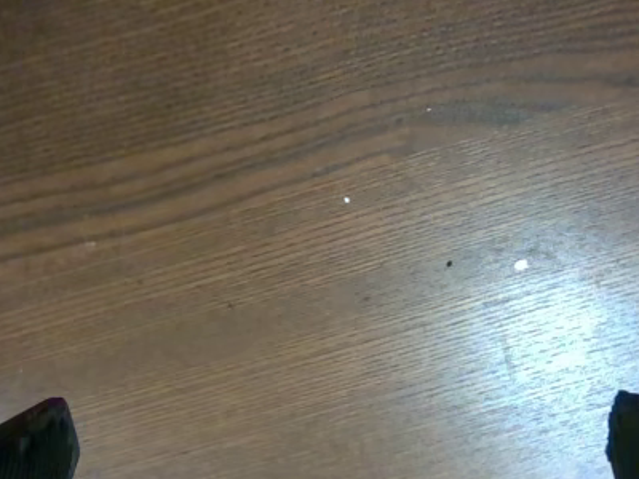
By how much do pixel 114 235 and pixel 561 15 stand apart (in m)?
0.188

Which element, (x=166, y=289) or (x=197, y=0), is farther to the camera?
(x=166, y=289)

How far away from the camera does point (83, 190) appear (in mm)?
195

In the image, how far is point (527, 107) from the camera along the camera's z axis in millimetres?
199

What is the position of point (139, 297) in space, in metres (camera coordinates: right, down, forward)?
(-0.072, 0.023, 0.208)

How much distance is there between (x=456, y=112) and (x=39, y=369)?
19.7 cm

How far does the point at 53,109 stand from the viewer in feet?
0.612

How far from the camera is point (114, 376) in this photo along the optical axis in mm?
217

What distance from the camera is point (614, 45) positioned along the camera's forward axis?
0.638 ft

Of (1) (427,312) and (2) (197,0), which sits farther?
(1) (427,312)

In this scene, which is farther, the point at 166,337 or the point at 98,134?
the point at 166,337

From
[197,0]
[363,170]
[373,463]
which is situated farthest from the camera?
[373,463]

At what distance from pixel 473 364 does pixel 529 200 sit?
0.076 metres

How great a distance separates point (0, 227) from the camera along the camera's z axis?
197 millimetres

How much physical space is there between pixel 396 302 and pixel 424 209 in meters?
0.041

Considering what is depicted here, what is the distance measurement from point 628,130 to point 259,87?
14.6cm

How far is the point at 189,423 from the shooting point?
0.741ft

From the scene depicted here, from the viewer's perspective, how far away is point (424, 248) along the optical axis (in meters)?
0.211

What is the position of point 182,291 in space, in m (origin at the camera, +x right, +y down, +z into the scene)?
(-0.055, 0.021, 0.209)

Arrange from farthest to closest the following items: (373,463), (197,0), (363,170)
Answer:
(373,463)
(363,170)
(197,0)

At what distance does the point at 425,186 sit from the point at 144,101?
11.0 centimetres

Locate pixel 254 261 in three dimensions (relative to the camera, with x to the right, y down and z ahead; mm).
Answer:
(-26, 9, 208)

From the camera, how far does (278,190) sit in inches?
7.89
